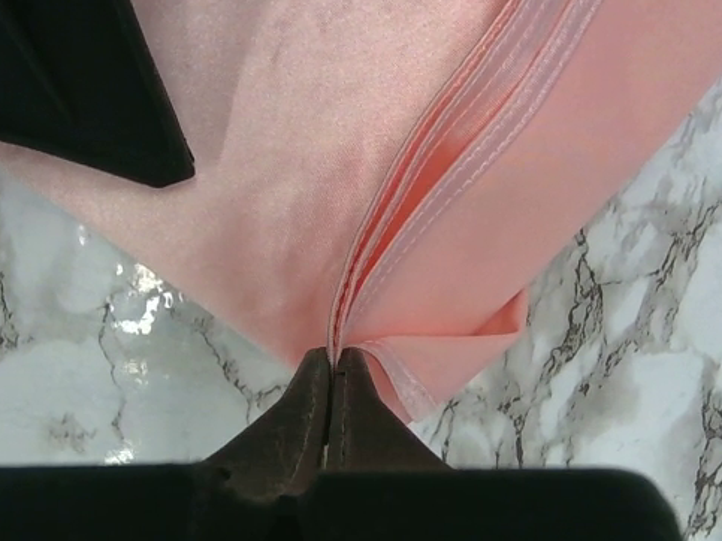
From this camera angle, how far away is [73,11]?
125 mm

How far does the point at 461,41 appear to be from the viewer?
0.179 m

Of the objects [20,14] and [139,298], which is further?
[139,298]

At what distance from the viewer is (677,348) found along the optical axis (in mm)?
205

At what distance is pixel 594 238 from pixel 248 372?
0.127 meters

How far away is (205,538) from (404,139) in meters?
0.158

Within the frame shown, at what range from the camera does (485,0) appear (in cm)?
17.7

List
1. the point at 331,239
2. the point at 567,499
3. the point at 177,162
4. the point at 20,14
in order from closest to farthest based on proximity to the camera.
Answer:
the point at 567,499, the point at 20,14, the point at 177,162, the point at 331,239

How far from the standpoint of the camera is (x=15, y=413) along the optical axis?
0.682 ft

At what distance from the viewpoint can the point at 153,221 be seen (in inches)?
7.50

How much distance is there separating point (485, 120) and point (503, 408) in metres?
0.102

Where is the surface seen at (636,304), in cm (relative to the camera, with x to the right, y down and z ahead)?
(9.5, 1.2, 20.1)

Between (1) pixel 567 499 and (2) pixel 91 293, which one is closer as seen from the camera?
(1) pixel 567 499

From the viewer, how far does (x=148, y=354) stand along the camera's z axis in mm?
204

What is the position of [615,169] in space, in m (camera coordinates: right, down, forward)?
(0.079, -0.031, 0.182)

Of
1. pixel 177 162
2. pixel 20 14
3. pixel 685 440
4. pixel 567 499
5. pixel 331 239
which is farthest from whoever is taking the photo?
pixel 685 440

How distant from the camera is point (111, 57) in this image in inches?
5.38

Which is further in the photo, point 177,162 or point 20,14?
point 177,162

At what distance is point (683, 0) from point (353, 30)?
0.097 metres

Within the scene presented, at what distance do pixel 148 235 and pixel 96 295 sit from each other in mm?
30

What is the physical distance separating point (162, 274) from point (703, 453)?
20.5 cm

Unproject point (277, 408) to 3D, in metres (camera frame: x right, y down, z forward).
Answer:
(-0.015, 0.025, 0.104)

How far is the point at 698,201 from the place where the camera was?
19.4 cm
